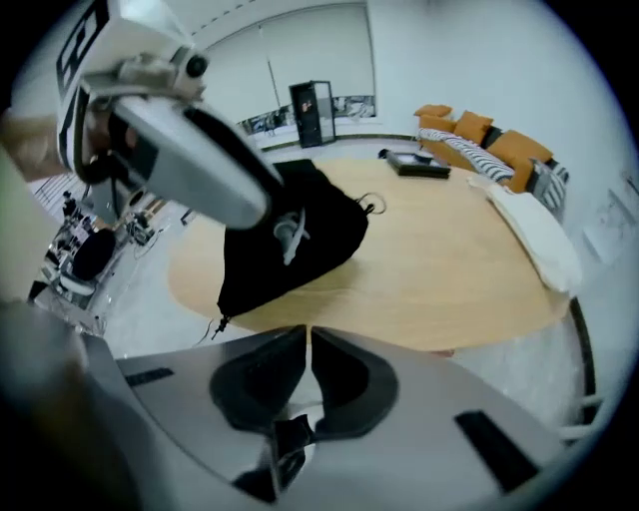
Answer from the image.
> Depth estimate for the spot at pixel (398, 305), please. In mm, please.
145 millimeters
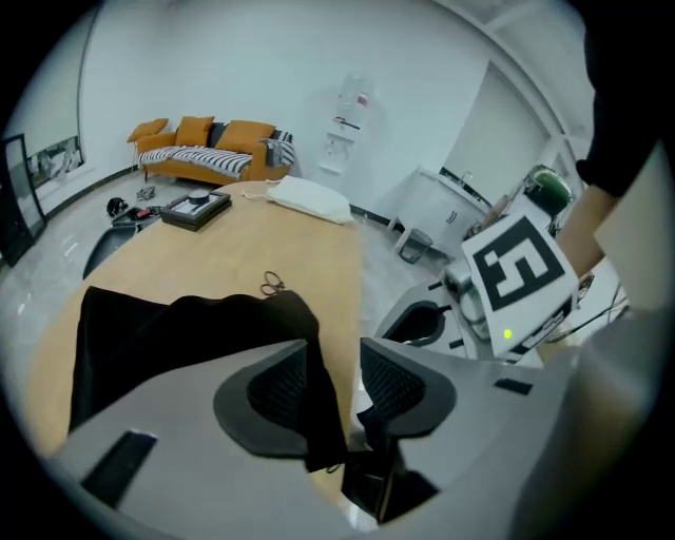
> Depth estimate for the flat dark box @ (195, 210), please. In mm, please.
282 millimeters
